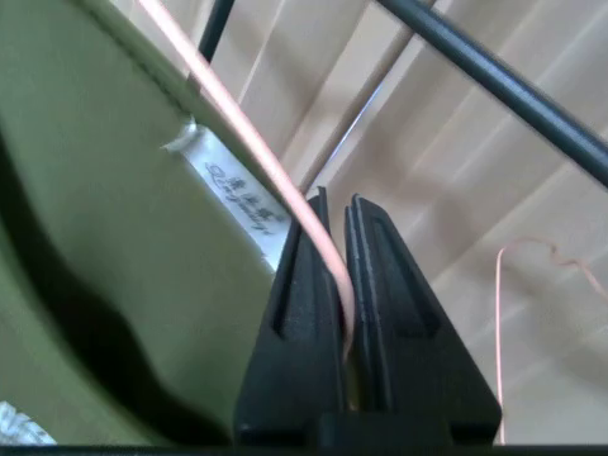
**How far away from the viewer does the surface at column 392, row 136 sit (mm)?**
608 mm.

**depth from camera for the surface at column 438, row 221
I need it in mm.**
630 mm.

**Estimate the camera's range to the surface at column 549, row 84. I need it in mm.**
489 mm.

**Which one is closer up, the surface at column 517, row 171 or the surface at column 566, row 413?**
The surface at column 517, row 171.

**How far is the surface at column 542, row 247 from me, looking through this camera (mm)?**
561 mm.

**distance from camera to the surface at column 399, row 94 (mm)?**
574 mm.

